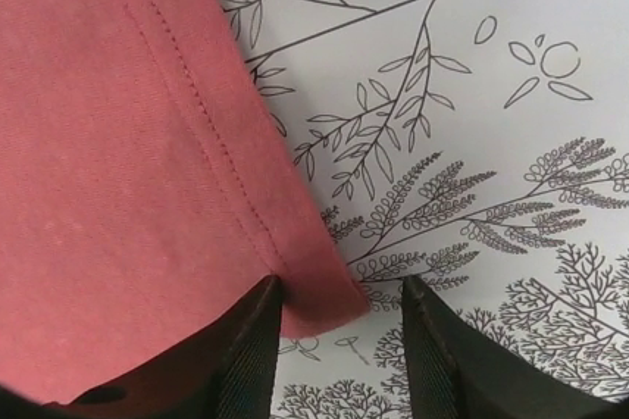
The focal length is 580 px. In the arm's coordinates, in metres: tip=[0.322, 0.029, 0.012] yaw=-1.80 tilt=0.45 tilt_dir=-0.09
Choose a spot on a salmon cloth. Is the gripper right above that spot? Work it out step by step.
Salmon cloth: pixel (88, 185)
Spot straight below the gripper: (340, 287)
Error right in the picture ≈ -0.061 m
Error up in the picture ≈ 0.028 m
Picture right, in the arm's axes = (cos(yaw), sin(yaw)) = (cos(-1.80), sin(-1.80)) = (-0.227, -0.974)
Picture up, in the arm's axes = (-sin(yaw), cos(yaw)) = (0.974, -0.227)
Move = error right × picture right + error up × picture up = -0.061 × (-0.227, -0.974) + 0.028 × (0.974, -0.227) = (0.041, 0.053) m
New position = tip + move = (0.322, 0.029) + (0.041, 0.053) = (0.363, 0.082) m
Length of the move = √(0.041² + 0.053²) = 0.067 m
Lined up (within 0.02 m)? 0.067 ≥ 0.02, so no
